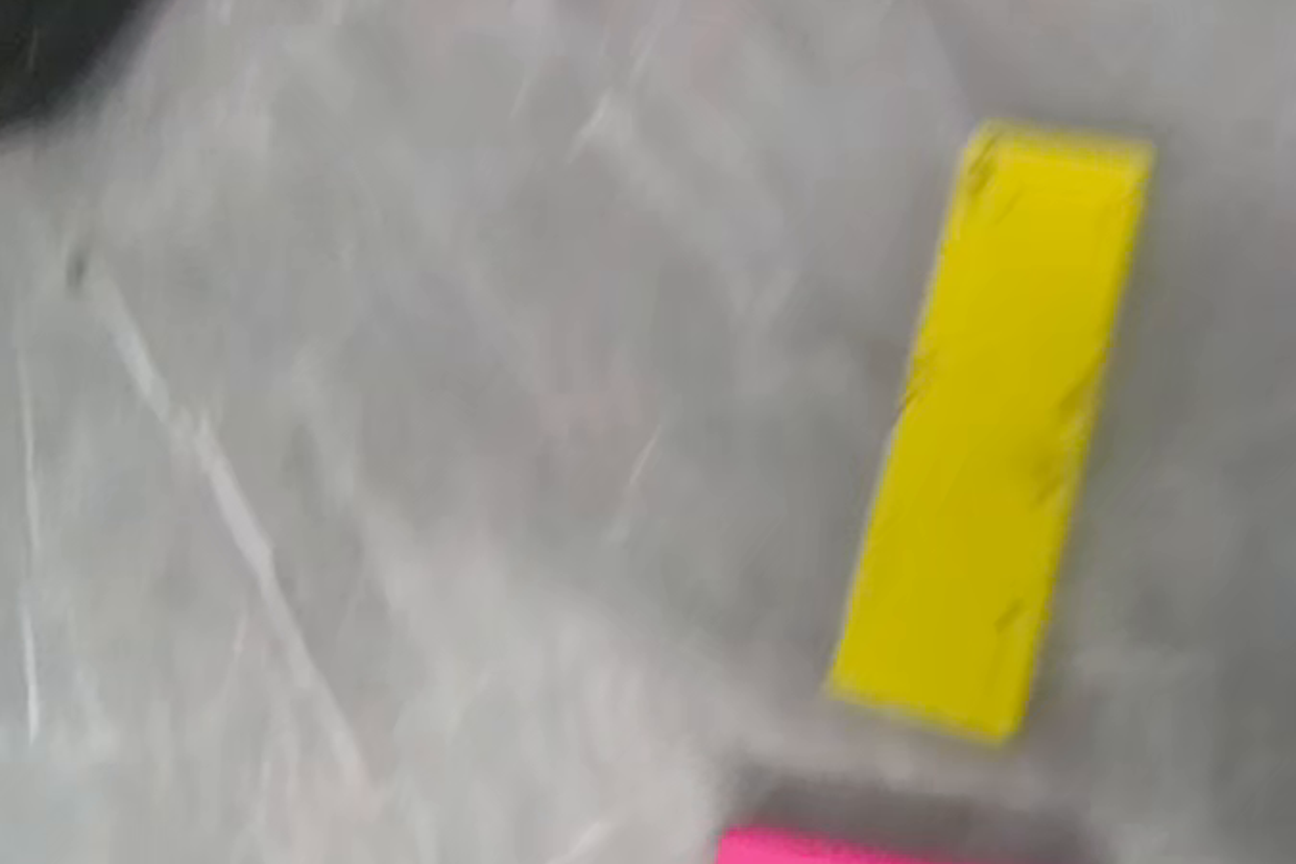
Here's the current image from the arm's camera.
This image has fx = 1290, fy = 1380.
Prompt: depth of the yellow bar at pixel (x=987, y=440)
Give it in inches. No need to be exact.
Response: 8

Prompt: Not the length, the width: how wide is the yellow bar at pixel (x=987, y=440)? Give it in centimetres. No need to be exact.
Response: 3

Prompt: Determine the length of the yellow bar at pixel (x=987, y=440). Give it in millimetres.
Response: 88

